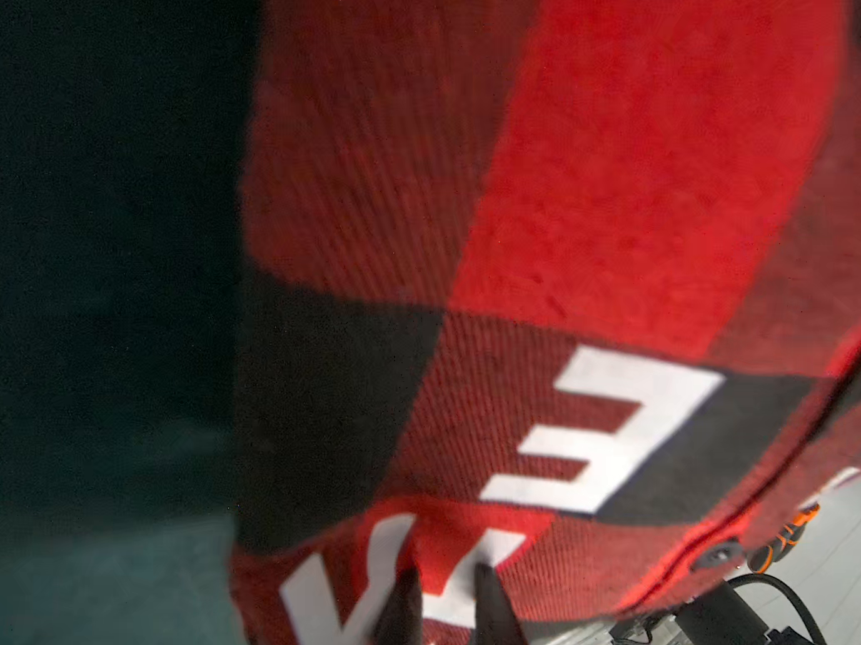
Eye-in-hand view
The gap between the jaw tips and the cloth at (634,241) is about 8.0 centimetres.
